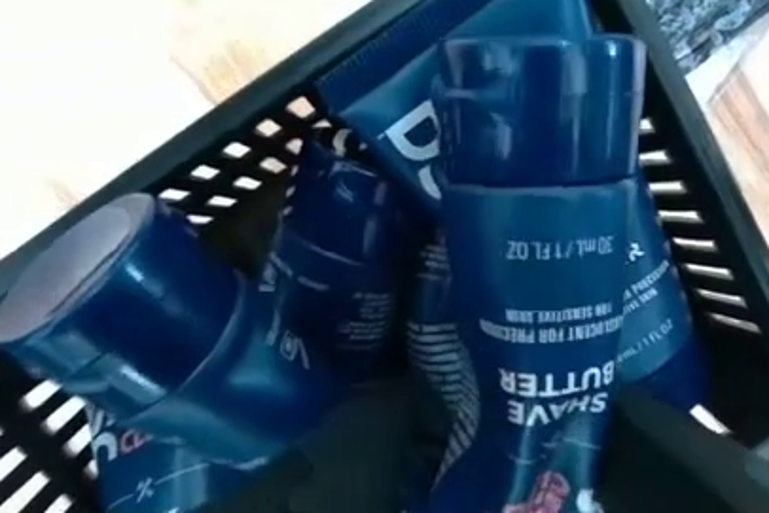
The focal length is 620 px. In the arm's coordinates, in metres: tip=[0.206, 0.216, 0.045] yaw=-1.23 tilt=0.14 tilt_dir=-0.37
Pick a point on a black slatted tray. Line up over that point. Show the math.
Black slatted tray: pixel (745, 309)
Going straight down, the gripper lands at: (501, 397)
Gap right in the picture ≈ 0.049 m
Gap up in the picture ≈ 0.012 m
Picture right, in the arm's axes = (cos(yaw), sin(yaw)) = (cos(-1.23), sin(-1.23)) = (0.334, -0.942)
Picture up, in the arm's axes = (-sin(yaw), cos(yaw)) = (0.942, 0.334)
Move = gap right × picture right + gap up × picture up = 0.049 × (0.334, -0.942) + 0.012 × (0.942, 0.334) = (0.028, -0.042) m
Goal = tip + move = (0.206, 0.216) + (0.028, -0.042) = (0.234, 0.174) m
Length of the move = √(0.028² + (-0.042)²) = 0.050 m
Lined up to begin with (within 0.02 m)? 0.050 ≥ 0.02, so no
